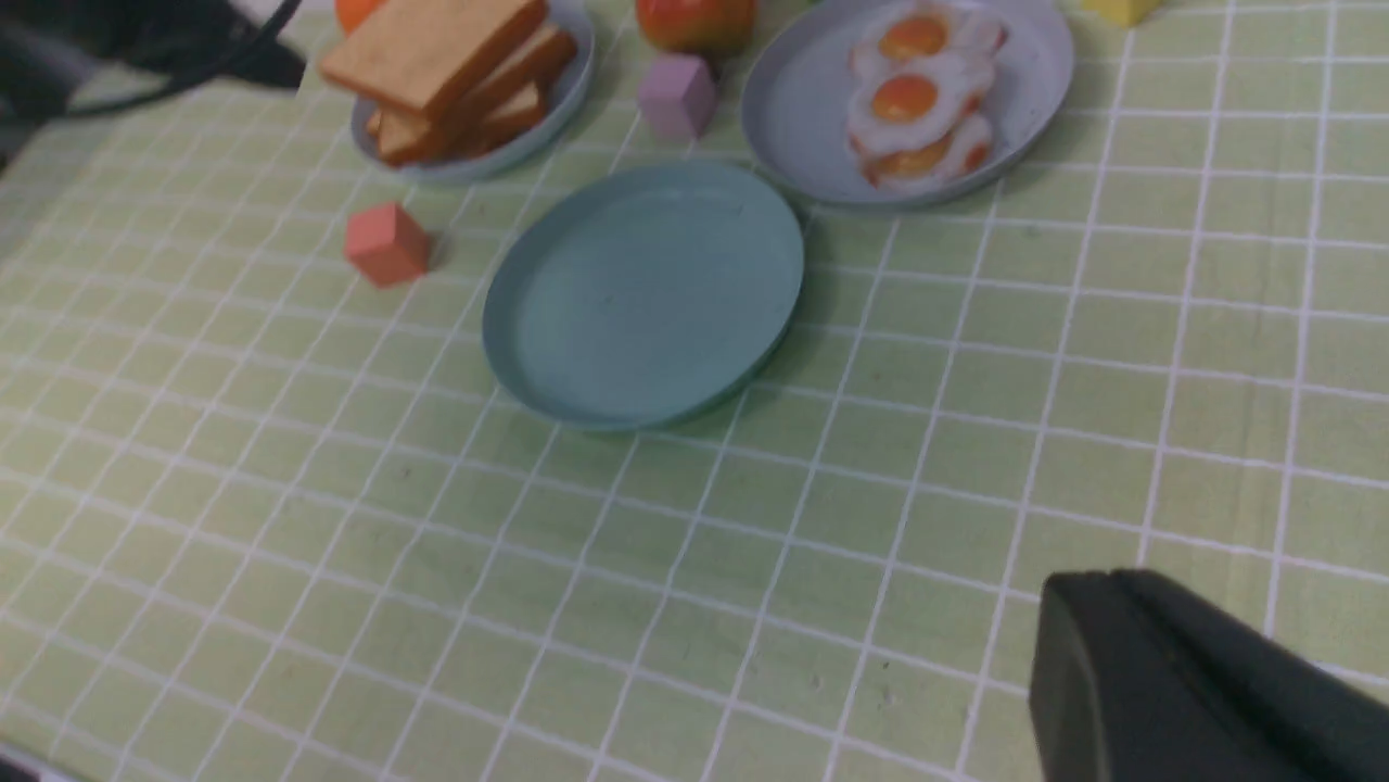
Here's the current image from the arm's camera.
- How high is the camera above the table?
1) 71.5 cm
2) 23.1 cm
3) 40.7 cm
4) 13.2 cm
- 3
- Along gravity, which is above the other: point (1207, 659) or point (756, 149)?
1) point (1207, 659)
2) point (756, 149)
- 1
